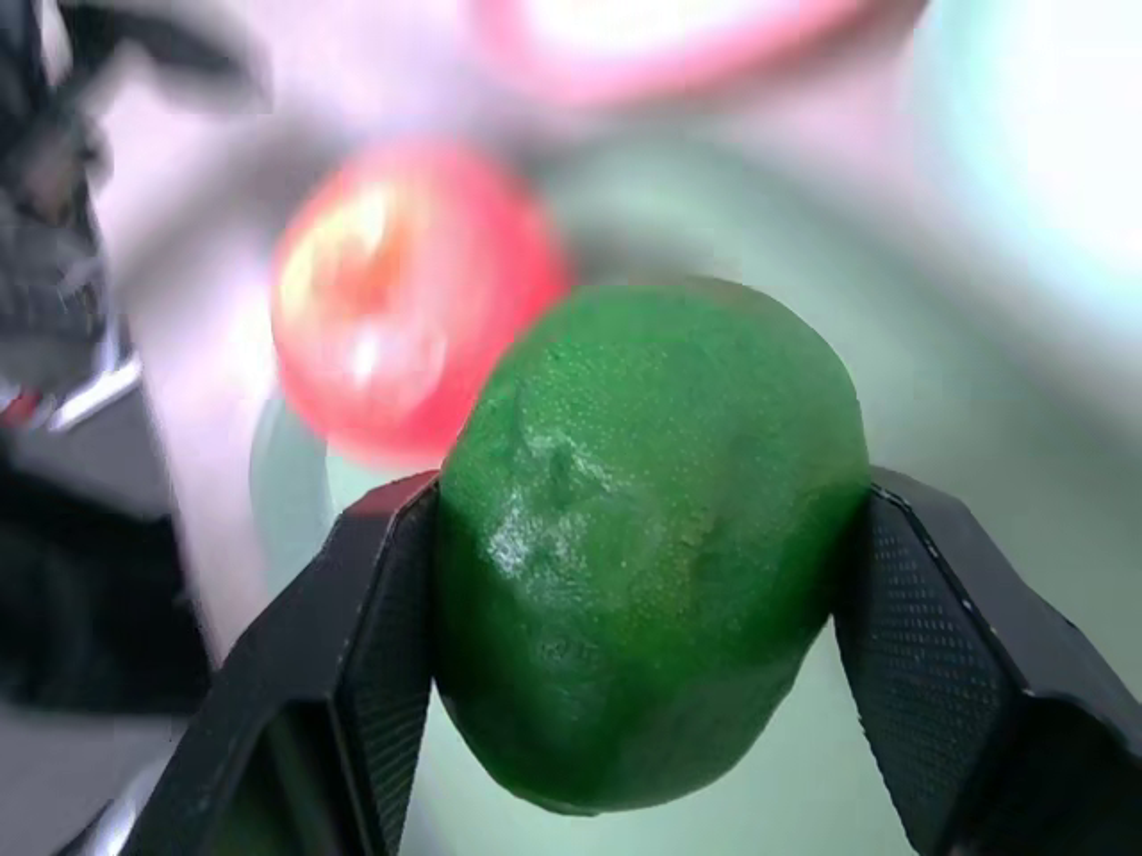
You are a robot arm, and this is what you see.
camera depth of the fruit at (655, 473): 7.3 centimetres
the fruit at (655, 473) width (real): 4.8 centimetres
